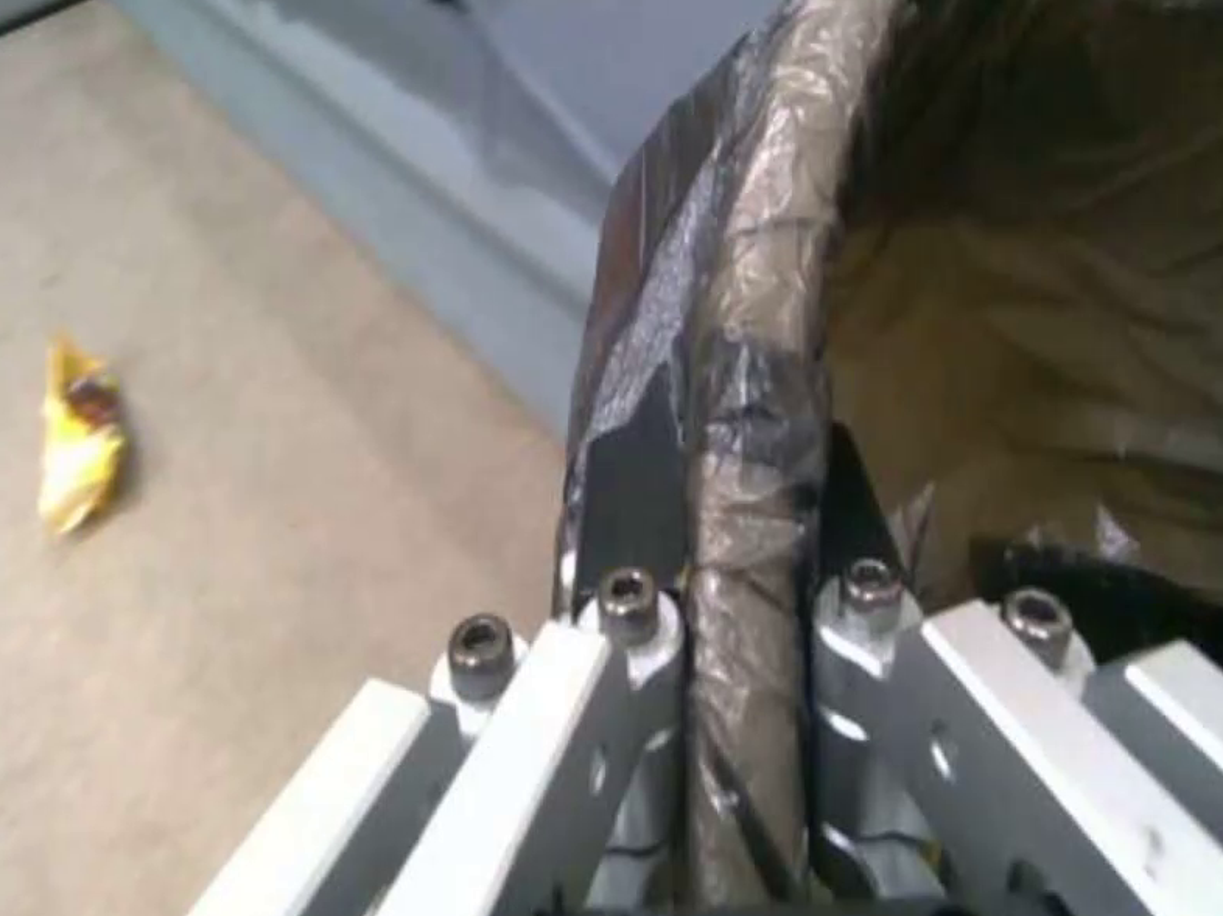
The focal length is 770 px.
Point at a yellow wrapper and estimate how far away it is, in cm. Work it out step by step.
Pixel: (80, 412)
Endpoints: (44, 434), (125, 436)
Size in the image = sqrt((125 - 44)^2 + (436 - 434)^2) = 81 px
True size ≈ 7.3 cm
Distance = focal length * true size / size in the image = 770 * 7.3 / 81 = 69.4 cm
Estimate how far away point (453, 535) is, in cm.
62.5
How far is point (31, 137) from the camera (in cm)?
102.5
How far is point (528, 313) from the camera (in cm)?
62.4
